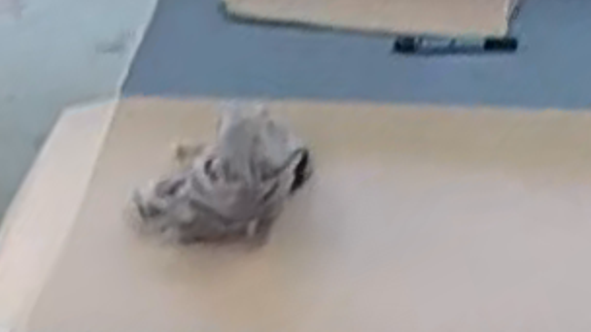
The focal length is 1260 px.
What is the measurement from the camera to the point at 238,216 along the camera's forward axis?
3.474 ft

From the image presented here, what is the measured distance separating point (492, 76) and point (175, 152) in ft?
1.252

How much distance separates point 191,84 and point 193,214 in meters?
0.291

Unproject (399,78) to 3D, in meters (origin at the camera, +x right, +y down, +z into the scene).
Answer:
(0.112, -0.094, 1.354)

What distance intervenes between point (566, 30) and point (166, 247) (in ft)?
1.692

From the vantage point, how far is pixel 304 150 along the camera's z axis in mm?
1129

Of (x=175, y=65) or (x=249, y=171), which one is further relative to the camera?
(x=175, y=65)

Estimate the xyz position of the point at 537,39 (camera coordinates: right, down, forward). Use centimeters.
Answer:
(26.0, -13.6, 134.1)

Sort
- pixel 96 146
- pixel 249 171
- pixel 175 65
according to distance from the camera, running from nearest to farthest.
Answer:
pixel 249 171 → pixel 96 146 → pixel 175 65

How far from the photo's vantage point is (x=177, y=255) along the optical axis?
1.089 meters

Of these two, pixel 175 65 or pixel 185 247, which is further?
pixel 175 65

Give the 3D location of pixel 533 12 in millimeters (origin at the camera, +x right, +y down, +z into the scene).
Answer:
(261, -169, 1368)

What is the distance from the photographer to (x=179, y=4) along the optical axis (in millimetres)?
1456

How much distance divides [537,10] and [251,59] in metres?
0.317

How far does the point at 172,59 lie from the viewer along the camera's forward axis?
1.375m

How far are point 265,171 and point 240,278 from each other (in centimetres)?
10.1

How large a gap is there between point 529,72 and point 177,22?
397 millimetres

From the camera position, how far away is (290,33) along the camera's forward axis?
137.0 centimetres

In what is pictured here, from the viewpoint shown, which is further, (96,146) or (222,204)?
(96,146)

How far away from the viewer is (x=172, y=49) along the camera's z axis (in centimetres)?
138.5

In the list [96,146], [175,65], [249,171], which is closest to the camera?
[249,171]

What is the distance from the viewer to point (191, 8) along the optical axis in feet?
4.743

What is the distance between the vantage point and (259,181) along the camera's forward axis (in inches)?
41.86
